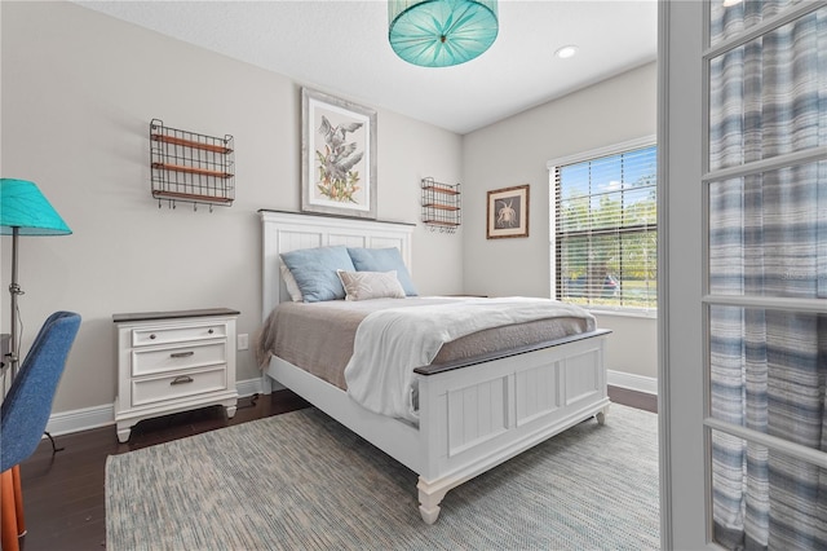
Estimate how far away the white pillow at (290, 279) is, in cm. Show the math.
Edge pixels: (281, 262), (299, 302)
Physical span ≈ 36.6 cm
Span in the image = √((299 - 281)² + (302 - 262)²) = 44 px
Focal length ≈ 370 px
Depth = focal length · physical span / span in the image = 370 · 36.6 / 44 = 307.8 cm
